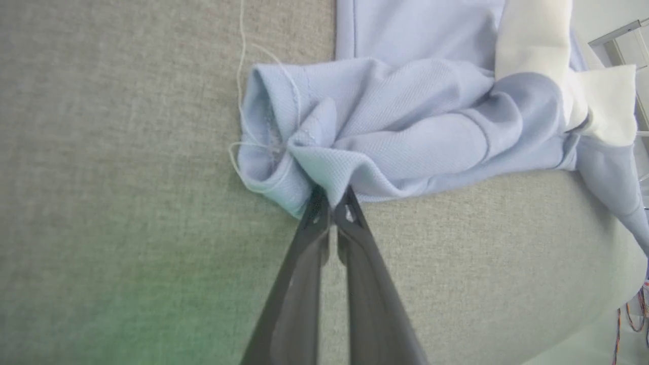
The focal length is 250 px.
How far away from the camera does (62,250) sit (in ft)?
0.243

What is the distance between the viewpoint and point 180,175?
8.9 centimetres

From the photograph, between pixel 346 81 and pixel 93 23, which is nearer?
pixel 93 23

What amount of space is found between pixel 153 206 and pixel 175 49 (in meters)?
0.057

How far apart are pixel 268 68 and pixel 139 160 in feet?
0.189

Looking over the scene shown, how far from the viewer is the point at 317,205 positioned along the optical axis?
3.84 inches

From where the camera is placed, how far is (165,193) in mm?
87

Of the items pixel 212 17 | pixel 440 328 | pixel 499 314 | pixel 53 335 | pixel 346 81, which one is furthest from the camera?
pixel 499 314

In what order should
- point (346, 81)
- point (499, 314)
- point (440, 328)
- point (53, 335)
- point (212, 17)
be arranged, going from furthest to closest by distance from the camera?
point (499, 314) > point (440, 328) > point (346, 81) > point (212, 17) > point (53, 335)

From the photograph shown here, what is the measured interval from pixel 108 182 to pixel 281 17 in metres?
0.094

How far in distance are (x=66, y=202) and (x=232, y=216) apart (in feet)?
0.167

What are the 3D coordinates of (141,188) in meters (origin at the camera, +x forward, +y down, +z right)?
(0.084, 0.005, -0.062)

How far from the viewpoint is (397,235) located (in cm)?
13.9

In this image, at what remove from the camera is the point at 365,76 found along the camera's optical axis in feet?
0.401

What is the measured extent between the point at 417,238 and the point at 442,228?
0.023 meters

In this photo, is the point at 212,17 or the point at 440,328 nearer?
the point at 212,17

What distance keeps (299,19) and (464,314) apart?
20.6 centimetres

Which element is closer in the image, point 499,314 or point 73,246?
point 73,246

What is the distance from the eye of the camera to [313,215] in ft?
0.303

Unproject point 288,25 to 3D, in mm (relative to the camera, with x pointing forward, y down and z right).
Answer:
(111, -67, -15)

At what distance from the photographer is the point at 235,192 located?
97 millimetres

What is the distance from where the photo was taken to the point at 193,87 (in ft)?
0.304

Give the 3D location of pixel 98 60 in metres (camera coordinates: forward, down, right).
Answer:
(0.080, -0.038, -0.075)
